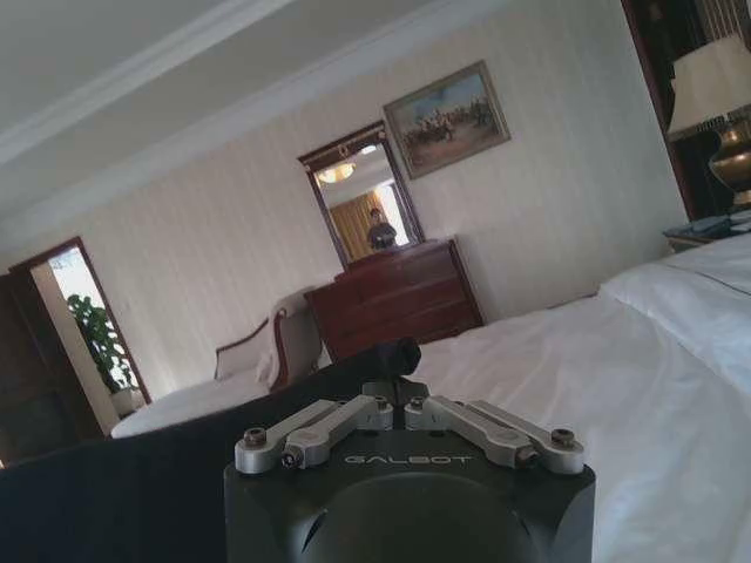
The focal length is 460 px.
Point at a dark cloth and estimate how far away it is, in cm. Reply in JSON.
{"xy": [381, 235], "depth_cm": 370.1}
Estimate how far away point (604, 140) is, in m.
3.263
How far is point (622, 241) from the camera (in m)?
3.349
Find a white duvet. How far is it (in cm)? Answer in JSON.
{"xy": [640, 366], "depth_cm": 92.9}
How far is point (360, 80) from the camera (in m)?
3.552
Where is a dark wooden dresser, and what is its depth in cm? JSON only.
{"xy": [411, 292], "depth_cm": 326.0}
